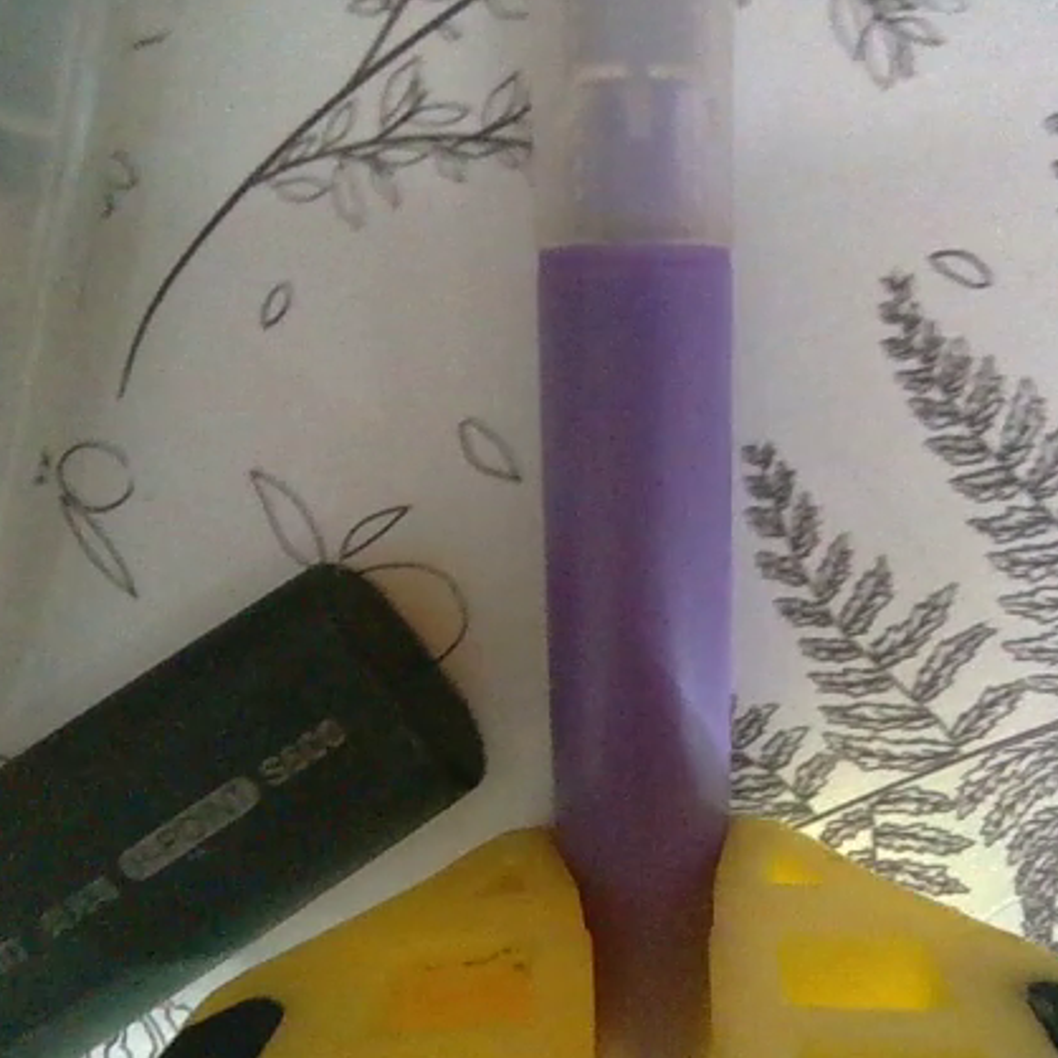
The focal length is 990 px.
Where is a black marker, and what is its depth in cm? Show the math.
Position in the image: (125, 882)
Opposite edges: (33, 747), (189, 981)
Apparent size = sqrt((189 - 33)^2 + (981 - 747)^2) = 281 px
True size: about 2.5 cm
Distance from the camera = focal length * true size / apparent size = 990 * 2.5 / 281 = 8.8 cm
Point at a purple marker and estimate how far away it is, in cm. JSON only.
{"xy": [636, 542], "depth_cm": 7.9}
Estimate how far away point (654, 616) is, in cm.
8.0
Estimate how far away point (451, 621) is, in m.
0.090
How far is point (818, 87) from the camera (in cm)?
7.9
